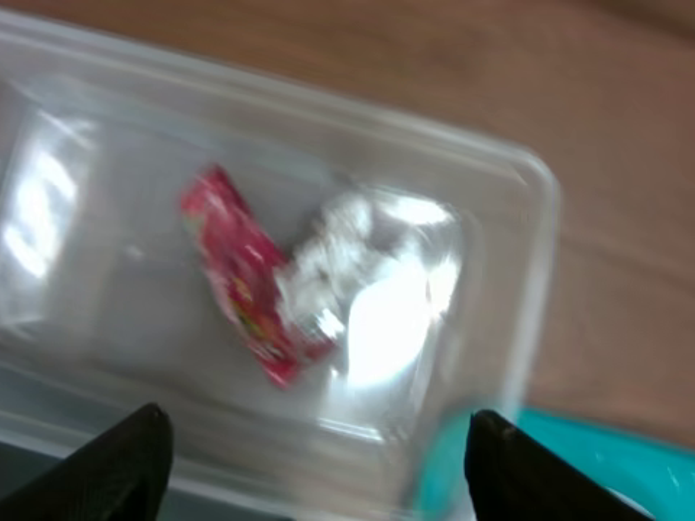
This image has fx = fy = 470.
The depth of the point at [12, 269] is 29.6 cm.
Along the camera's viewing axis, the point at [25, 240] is 29.8 cm out.
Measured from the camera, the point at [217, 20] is 32.0 cm away.
